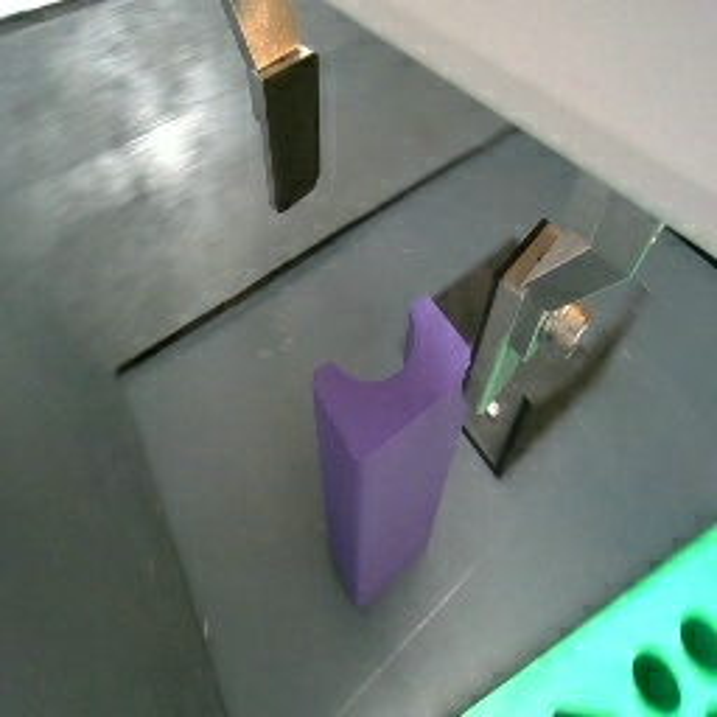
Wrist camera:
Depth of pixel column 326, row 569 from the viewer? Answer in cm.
28.5 cm
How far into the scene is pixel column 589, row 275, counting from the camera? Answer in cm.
9.5 cm
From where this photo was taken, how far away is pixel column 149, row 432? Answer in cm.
33.2 cm
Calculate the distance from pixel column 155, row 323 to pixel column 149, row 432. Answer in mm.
70 mm
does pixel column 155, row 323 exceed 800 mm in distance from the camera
Nope
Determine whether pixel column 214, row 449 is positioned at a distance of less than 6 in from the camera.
Nope
